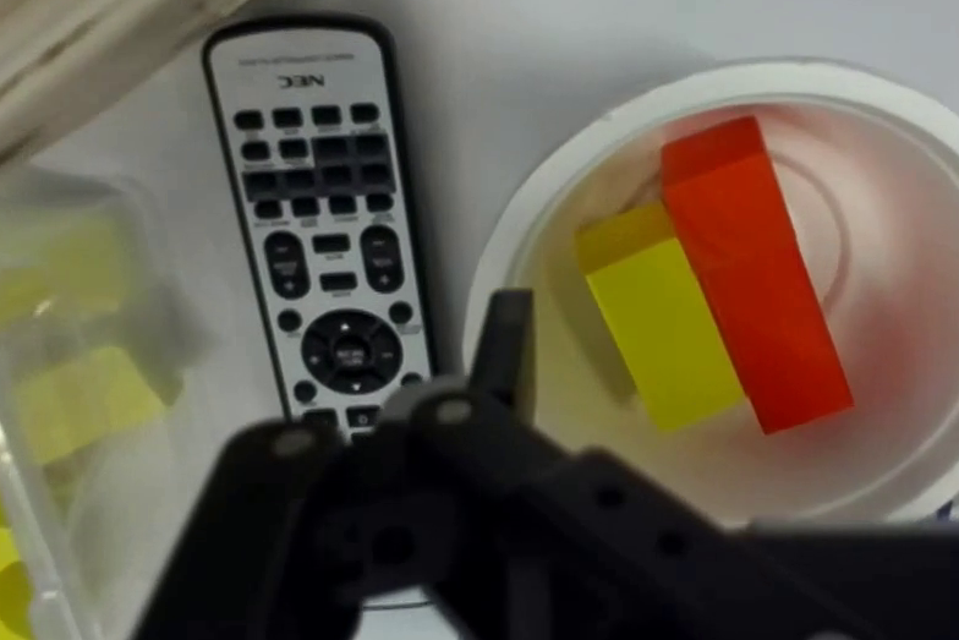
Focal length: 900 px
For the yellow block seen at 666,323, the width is 2.9 cm.
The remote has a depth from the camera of 25.5 cm.
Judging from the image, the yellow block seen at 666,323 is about 6.7 cm long.
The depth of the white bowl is 26.1 cm.
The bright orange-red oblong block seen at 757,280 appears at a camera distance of 25.2 cm.
